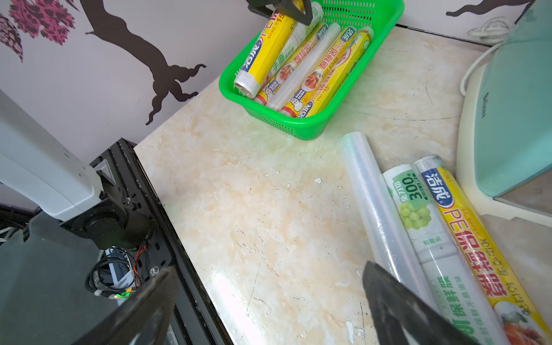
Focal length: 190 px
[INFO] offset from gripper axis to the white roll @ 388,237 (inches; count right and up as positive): 6, -4
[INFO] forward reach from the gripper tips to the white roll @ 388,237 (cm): 13
